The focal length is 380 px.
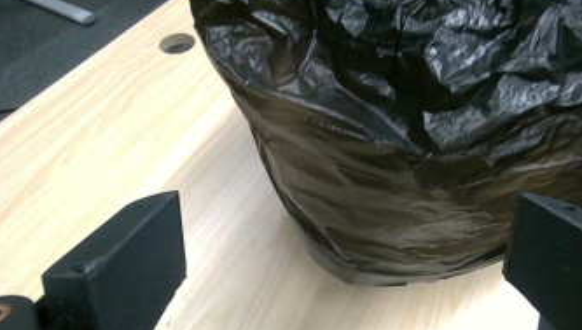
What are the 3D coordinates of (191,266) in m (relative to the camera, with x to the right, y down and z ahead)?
(-0.091, 0.093, 0.347)

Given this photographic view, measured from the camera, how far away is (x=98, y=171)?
0.417 m

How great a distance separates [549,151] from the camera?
13.1cm

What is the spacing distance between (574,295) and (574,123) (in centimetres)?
7.6

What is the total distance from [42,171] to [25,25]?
1.729m

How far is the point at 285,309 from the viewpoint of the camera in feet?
1.049

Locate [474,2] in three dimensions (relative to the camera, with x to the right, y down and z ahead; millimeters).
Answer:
(62, -55, 127)

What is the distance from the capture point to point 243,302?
0.325m

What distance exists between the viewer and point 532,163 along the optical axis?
5.24 inches

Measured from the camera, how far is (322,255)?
246 millimetres

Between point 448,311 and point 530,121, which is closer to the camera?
point 530,121

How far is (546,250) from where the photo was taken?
0.080 m

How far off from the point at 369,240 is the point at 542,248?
0.376 feet

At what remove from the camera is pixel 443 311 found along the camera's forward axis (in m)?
0.313

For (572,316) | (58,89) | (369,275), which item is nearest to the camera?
(572,316)

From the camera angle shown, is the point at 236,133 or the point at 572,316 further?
the point at 236,133

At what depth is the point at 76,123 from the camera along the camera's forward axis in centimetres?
46.3

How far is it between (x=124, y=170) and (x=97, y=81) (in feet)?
0.532

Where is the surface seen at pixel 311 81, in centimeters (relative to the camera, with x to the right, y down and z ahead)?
(0.8, -3.1, 14.2)

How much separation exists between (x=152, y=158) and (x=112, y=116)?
0.297 feet

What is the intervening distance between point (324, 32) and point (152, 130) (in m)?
0.355

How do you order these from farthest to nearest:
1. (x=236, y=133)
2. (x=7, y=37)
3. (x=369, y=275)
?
(x=7, y=37), (x=236, y=133), (x=369, y=275)

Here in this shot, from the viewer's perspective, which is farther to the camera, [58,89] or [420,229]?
[58,89]
